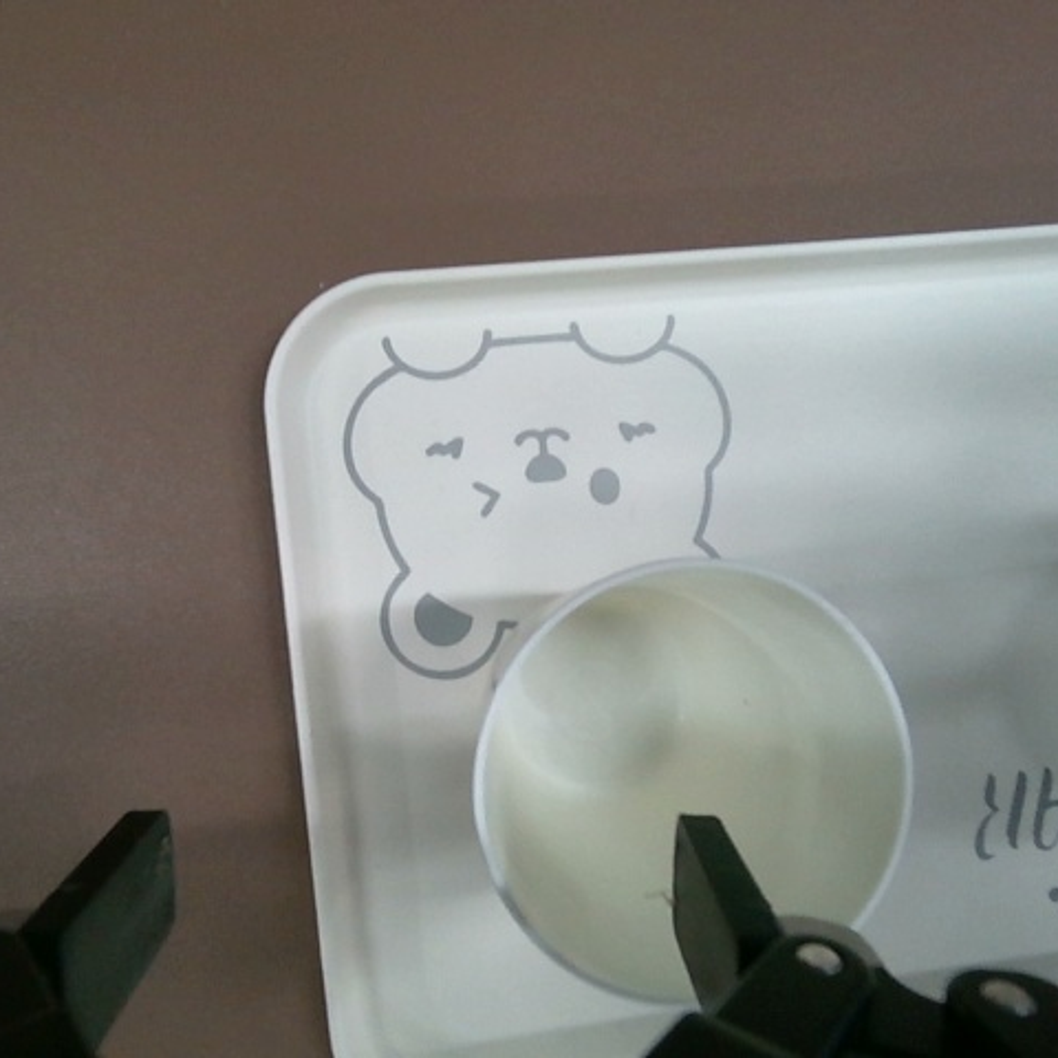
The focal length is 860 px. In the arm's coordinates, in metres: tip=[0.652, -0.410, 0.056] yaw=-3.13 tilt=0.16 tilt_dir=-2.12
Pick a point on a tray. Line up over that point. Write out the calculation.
Tray: pixel (867, 441)
Going straight down, the gripper lands at: (418, 789)
Error right in the picture: about 0.124 m
Error up in the picture: about 0.090 m
Picture right, in the arm's axes = (cos(yaw), sin(yaw)) = (cos(-3.13), sin(-3.13)) = (-1.000, -0.012)
Picture up, in the arm's axes = (-sin(yaw), cos(yaw)) = (0.012, -1.000)
Move = error right * picture right + error up * picture up = 0.124 * (-1.000, -0.012) + 0.090 * (0.012, -1.000) = (-0.123, -0.091) m
Target = tip + move = (0.652, -0.410) + (-0.123, -0.091) = (0.529, -0.501) m
Length of the move = sqrt((-0.123)^2 + (-0.091)^2) = 0.153 m
Lined up already (within 0.02 m)? 0.153 >= 0.02, so no
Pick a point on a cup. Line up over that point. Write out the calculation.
Cup: pixel (646, 750)
Going straight down, the gripper lands at: (418, 789)
Error right in the picture: about 0.061 m
Error up in the picture: about 0.007 m
Picture right, in the arm's axes = (cos(yaw), sin(yaw)) = (cos(-3.13), sin(-3.13)) = (-1.000, -0.012)
Picture up, in the arm's axes = (-sin(yaw), cos(yaw)) = (0.012, -1.000)
Move = error right * picture right + error up * picture up = 0.061 * (-1.000, -0.012) + 0.007 * (0.012, -1.000) = (-0.061, -0.008) m
Target = tip + move = (0.652, -0.410) + (-0.061, -0.008) = (0.591, -0.418) m
Length of the move = sqrt((-0.061)^2 + (-0.008)^2) = 0.062 m
Lined up already (within 0.02 m)? 0.062 >= 0.02, so no
